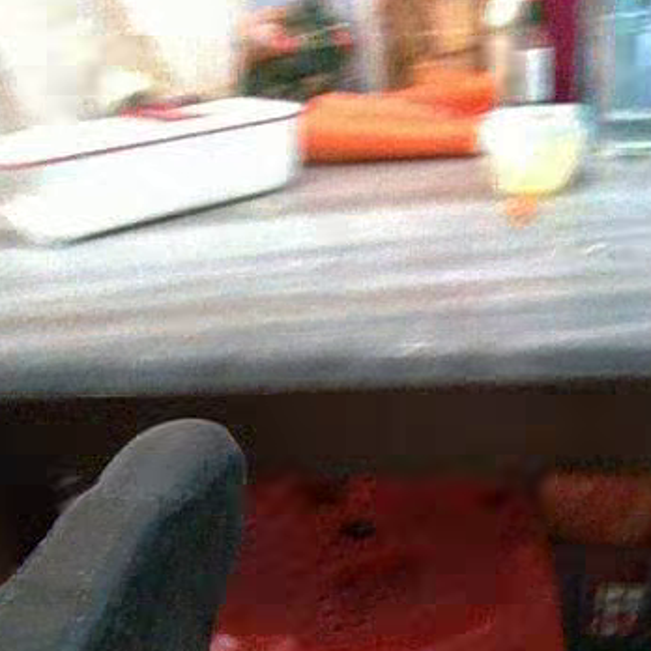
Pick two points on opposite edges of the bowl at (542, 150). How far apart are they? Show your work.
True size: about 6.7 cm
Opposite edges: (483, 150), (582, 150)
Size in pixels = 582 - 483 = 99 px
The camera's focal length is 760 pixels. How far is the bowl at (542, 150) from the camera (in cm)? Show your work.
Distance from the camera = focal length * true size / size in pixels = 760 * 6.7 / 99 = 51.4 cm
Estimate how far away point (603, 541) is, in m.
1.010
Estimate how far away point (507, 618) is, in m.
0.599
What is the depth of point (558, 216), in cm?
47.3
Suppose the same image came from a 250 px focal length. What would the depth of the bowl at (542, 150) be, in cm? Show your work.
Distance from the camera = focal length * true size / size in pixels = 250 * 6.7 / 99 = 16.9 cm
